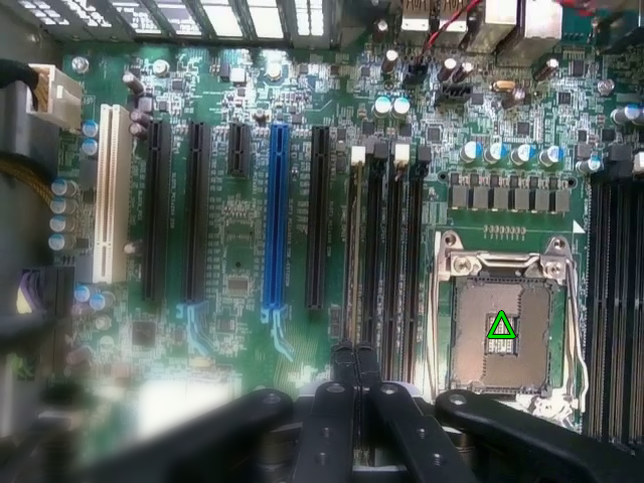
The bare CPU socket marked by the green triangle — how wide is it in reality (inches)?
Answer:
1.9
